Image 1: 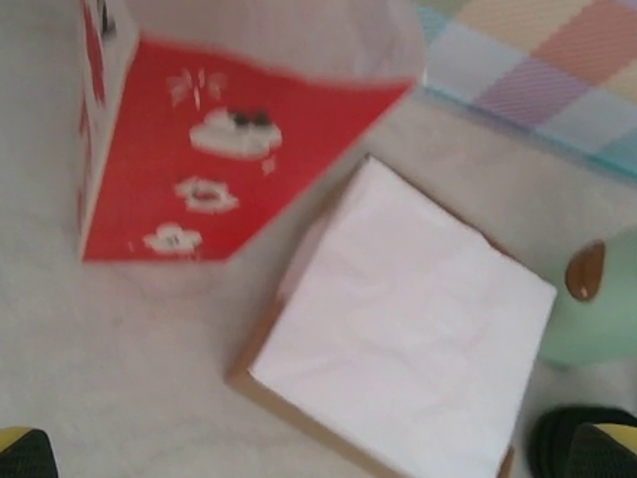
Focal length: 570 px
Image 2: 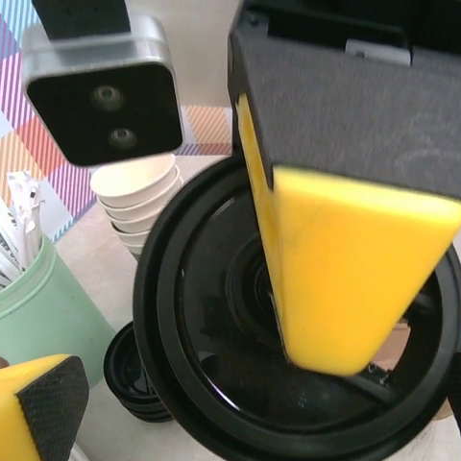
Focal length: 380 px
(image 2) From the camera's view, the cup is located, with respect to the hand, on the left.
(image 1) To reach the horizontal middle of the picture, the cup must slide left.
